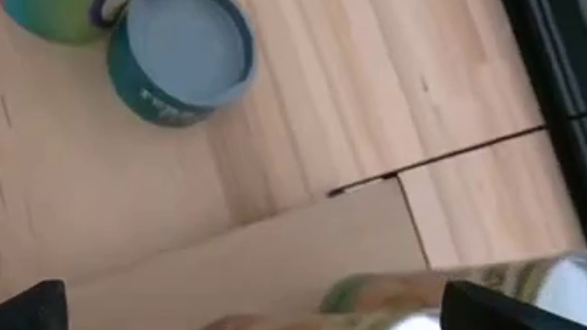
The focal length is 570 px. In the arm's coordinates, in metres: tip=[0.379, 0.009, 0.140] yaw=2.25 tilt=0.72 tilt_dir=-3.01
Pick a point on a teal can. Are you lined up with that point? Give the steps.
Teal can: at (181, 51)
Going straight down, the gripper lands at: (114, 319)
Offset right in the image: about 0.029 m
Offset up in the image: about 0.120 m
Image right, in the arm's axes = (cos(yaw), sin(yaw)) = (cos(2.25), sin(2.25)) = (-0.628, 0.778)
Image up, in the arm's axes = (-sin(yaw), cos(yaw)) = (-0.778, -0.628)
Move = offset right * image right + offset up * image up = 0.029 * (-0.628, 0.778) + 0.120 * (-0.778, -0.628) = (-0.112, -0.053) m
Goal = tip + move = (0.379, 0.009) + (-0.112, -0.053) = (0.267, -0.044) m
Distance to move = sqrt((-0.112)^2 + (-0.053)^2) = 0.124 m
Lined up (within 0.02 m)? 0.124 >= 0.02, so no
